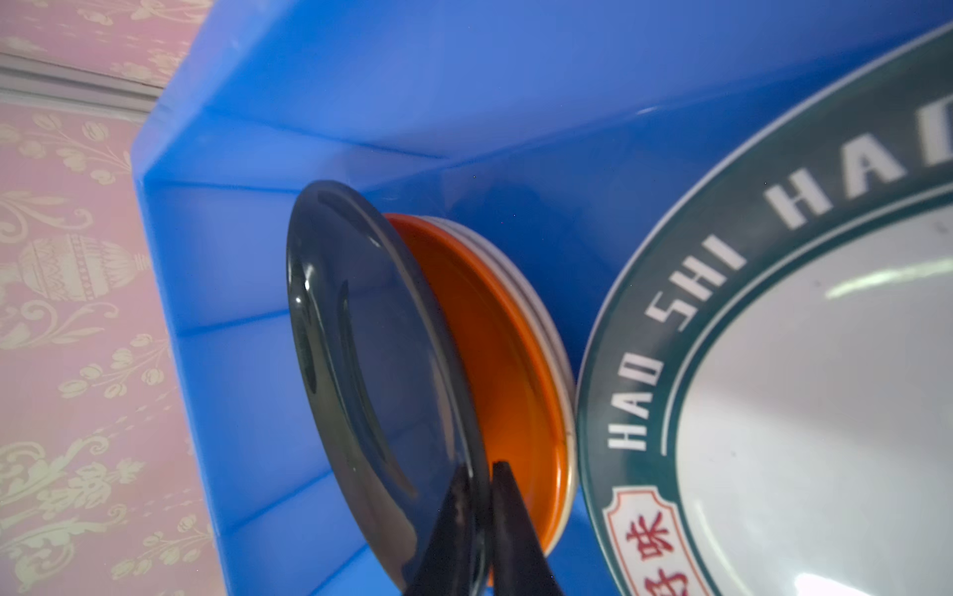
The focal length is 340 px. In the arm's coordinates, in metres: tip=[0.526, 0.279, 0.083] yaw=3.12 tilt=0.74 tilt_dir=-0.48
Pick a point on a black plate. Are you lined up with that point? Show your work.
Black plate: at (361, 361)
Going straight down, the gripper lands at: (520, 441)
Offset right in the image ≈ -0.070 m
Offset up in the image ≈ 0.014 m
Image right, in the arm's axes = (cos(yaw), sin(yaw)) = (cos(3.12), sin(3.12)) = (-1.000, 0.022)
Image up, in the arm's axes = (-sin(yaw), cos(yaw)) = (-0.022, -1.000)
Move = offset right × image right + offset up × image up = -0.070 × (-1.000, 0.022) + 0.014 × (-0.022, -1.000) = (0.070, -0.016) m
New position = tip + move = (0.526, 0.279) + (0.070, -0.016) = (0.596, 0.263) m
Length of the move = √(0.070² + (-0.016)²) = 0.072 m
Lined up (within 0.02 m)? 0.072 ≥ 0.02, so no
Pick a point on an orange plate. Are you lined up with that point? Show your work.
Orange plate: at (505, 351)
Going straight down, the gripper lands at: (520, 441)
Offset right in the image ≈ -0.006 m
Offset up in the image ≈ 0.029 m
Image right, in the arm's axes = (cos(yaw), sin(yaw)) = (cos(3.12), sin(3.12)) = (-1.000, 0.022)
Image up, in the arm's axes = (-sin(yaw), cos(yaw)) = (-0.022, -1.000)
Move = offset right × image right + offset up × image up = -0.006 × (-1.000, 0.022) + 0.029 × (-0.022, -1.000) = (0.005, -0.029) m
New position = tip + move = (0.526, 0.279) + (0.005, -0.029) = (0.531, 0.250) m
Length of the move = √(0.005² + (-0.029)²) = 0.029 m
Lined up (within 0.02 m)? 0.029 ≥ 0.02, so no
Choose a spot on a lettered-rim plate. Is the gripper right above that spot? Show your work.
Lettered-rim plate: at (773, 361)
Going straight down, the gripper lands at: (520, 441)
Offset right in the image ≈ 0.061 m
Offset up in the image ≈ 0.035 m
Image right, in the arm's axes = (cos(yaw), sin(yaw)) = (cos(3.12), sin(3.12)) = (-1.000, 0.022)
Image up, in the arm's axes = (-sin(yaw), cos(yaw)) = (-0.022, -1.000)
Move = offset right × image right + offset up × image up = 0.061 × (-1.000, 0.022) + 0.035 × (-0.022, -1.000) = (-0.062, -0.034) m
New position = tip + move = (0.526, 0.279) + (-0.062, -0.034) = (0.464, 0.245) m
Length of the move = √((-0.062)² + (-0.034)²) = 0.071 m
Lined up (within 0.02 m)? 0.071 ≥ 0.02, so no
